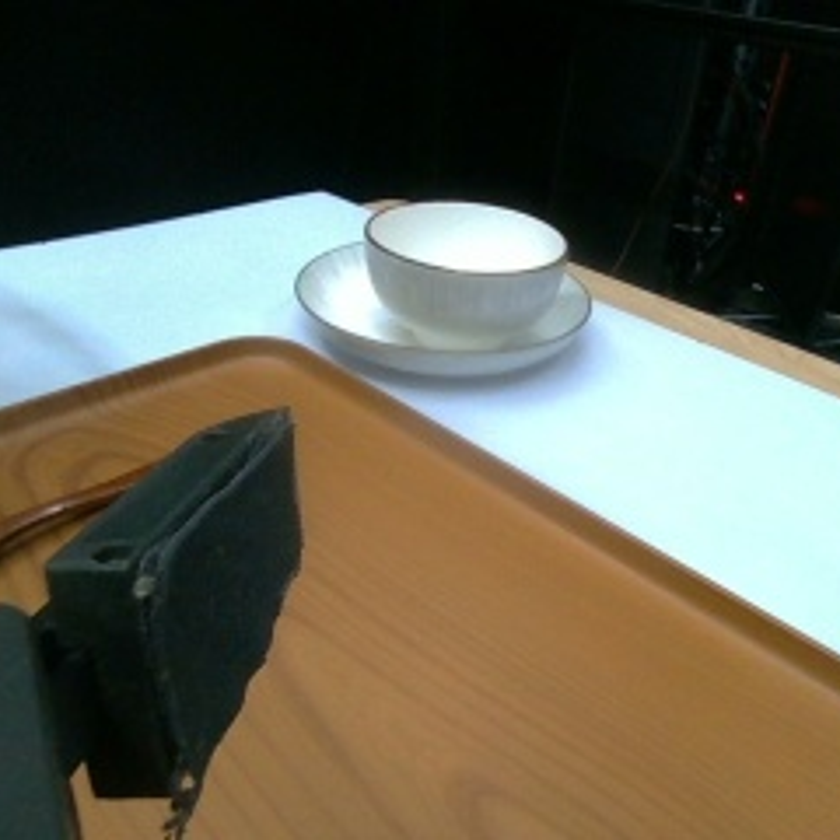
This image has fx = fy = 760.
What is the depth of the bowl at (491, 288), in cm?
41.2
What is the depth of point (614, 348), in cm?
49.2
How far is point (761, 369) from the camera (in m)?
0.491
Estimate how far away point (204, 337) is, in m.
0.441
